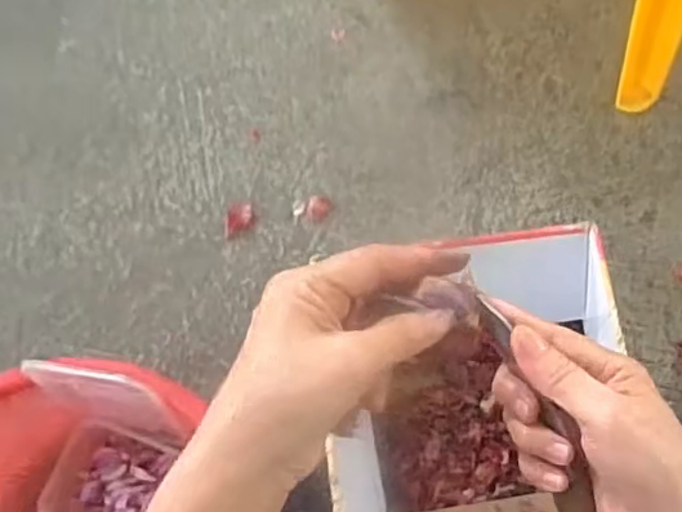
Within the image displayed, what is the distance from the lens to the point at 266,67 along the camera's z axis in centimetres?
98.5

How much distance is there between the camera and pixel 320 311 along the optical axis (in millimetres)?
339

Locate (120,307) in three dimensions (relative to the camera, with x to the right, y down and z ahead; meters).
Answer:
(-0.233, 0.067, 0.925)

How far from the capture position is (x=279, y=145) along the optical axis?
37.50 inches

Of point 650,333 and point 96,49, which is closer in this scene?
point 650,333

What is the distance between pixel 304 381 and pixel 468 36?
0.729 meters

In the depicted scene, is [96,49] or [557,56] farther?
[96,49]

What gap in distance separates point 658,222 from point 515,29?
0.300 m

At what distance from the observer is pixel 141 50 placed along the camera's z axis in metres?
1.019

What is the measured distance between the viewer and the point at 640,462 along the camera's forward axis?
296 millimetres

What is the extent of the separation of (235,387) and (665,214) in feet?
2.256

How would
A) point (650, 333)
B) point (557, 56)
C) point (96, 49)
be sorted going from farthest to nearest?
point (96, 49), point (557, 56), point (650, 333)

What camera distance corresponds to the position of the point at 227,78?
991 millimetres

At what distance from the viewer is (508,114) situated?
36.01 inches

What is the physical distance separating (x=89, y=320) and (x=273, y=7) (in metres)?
0.433

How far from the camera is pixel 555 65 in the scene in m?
0.923

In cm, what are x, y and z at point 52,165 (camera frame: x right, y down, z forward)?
(-30.9, -9.1, 99.0)

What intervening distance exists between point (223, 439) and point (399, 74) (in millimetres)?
716

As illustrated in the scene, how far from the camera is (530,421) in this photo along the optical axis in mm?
334

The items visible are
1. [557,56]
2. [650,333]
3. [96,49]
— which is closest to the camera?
[650,333]

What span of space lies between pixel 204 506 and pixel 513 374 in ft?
0.486

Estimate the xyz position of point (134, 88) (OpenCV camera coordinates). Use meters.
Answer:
(-0.221, -0.186, 1.004)
